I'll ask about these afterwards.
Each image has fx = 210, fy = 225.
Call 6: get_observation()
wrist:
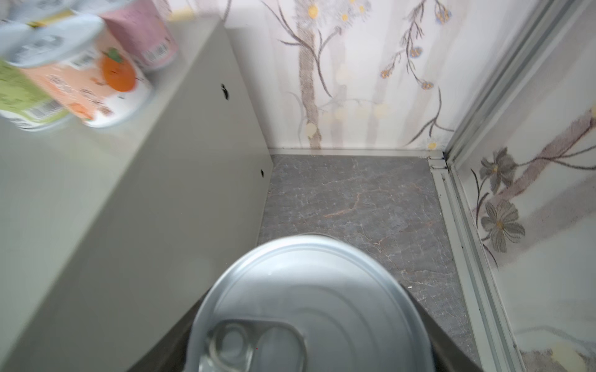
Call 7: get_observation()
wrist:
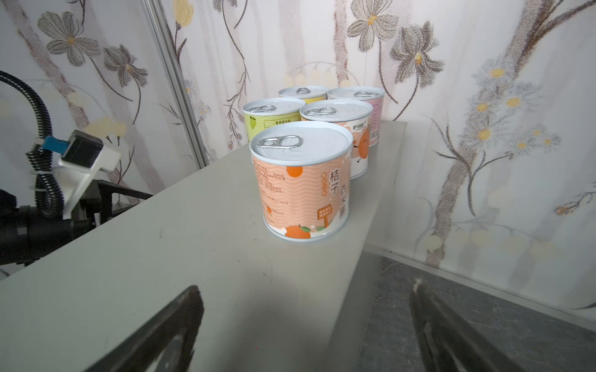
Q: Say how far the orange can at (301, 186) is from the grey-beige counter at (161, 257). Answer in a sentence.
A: The straight-line distance between the orange can at (301, 186) and the grey-beige counter at (161, 257) is 11.3 centimetres.
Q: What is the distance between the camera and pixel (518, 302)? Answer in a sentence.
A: Pixel (518, 302) sits 44.8 centimetres from the camera.
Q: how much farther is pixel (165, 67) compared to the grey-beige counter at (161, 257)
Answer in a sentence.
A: How much farther pixel (165, 67) is than the grey-beige counter at (161, 257) from the camera: 50.4 centimetres.
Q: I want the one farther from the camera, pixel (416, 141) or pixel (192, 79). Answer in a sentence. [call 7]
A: Given pixel (416, 141) and pixel (192, 79), the farther one from the lens is pixel (192, 79).
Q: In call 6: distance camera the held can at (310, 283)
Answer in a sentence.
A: The z-distance from the camera to the held can at (310, 283) is 7.5 centimetres.
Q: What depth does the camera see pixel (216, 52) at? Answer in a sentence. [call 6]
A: Pixel (216, 52) sits 30.4 centimetres from the camera.
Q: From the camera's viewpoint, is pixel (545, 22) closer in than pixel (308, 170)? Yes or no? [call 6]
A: Yes.
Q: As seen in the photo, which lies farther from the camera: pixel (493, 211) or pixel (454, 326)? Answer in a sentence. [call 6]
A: Depth comparison of pixel (493, 211) and pixel (454, 326): the farther is pixel (493, 211).
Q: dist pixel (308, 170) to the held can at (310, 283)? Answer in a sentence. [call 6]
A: Measured point to point, pixel (308, 170) and the held can at (310, 283) are 51.7 centimetres apart.
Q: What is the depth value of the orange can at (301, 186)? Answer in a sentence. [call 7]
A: Relative to the camera, the orange can at (301, 186) sits at a depth of 13.2 centimetres.
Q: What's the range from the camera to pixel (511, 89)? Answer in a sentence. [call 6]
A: Relative to the camera, pixel (511, 89) sits at a depth of 40.7 centimetres.
